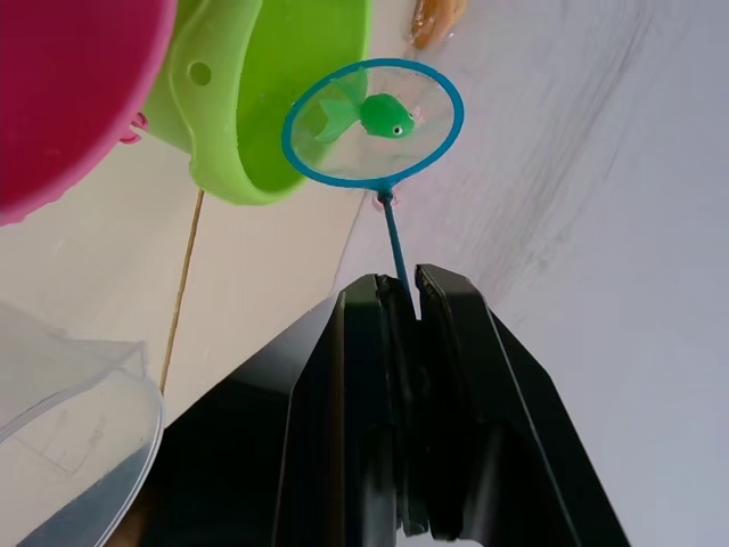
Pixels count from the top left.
point (183, 375) camera distance (millimeters): 414
point (79, 301) distance from point (499, 103) (millimeters): 544
point (499, 103) depth beyond point (79, 301) (millimeters): 348
